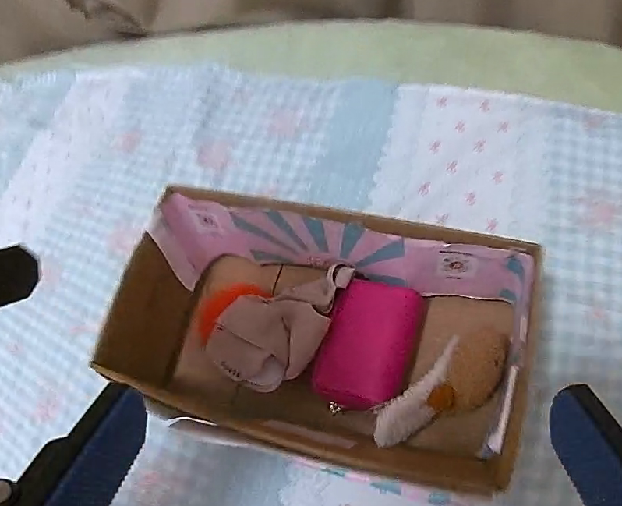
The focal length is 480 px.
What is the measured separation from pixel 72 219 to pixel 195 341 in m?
0.274

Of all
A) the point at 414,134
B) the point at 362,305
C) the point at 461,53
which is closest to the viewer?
the point at 362,305

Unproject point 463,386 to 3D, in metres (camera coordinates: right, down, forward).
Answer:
(0.108, 0.096, 0.324)

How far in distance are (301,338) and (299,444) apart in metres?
0.101

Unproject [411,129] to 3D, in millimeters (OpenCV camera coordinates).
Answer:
(109, -135, 503)

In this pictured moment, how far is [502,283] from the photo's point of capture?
0.354 meters

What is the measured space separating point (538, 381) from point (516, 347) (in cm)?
6.7

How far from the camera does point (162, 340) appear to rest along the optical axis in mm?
422

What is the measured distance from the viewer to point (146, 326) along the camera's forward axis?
403mm

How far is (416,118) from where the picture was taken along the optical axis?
1.667 feet

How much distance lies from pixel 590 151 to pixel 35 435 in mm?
671

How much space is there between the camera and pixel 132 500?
38.7 centimetres

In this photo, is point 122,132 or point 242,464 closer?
point 242,464

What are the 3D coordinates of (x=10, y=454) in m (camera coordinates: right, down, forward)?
(-0.346, 0.226, 0.434)

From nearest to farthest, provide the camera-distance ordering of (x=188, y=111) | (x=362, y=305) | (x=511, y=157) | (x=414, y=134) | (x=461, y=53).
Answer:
(x=362, y=305) → (x=511, y=157) → (x=414, y=134) → (x=461, y=53) → (x=188, y=111)

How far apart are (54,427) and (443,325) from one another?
1.351 feet

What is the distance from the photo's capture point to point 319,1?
26.25 inches

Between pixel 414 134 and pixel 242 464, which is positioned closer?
pixel 242 464

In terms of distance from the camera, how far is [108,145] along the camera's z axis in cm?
62.8

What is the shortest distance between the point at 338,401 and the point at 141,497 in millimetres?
215

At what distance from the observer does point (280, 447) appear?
0.286 meters

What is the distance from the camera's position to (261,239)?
423 millimetres

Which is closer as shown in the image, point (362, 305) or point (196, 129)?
point (362, 305)
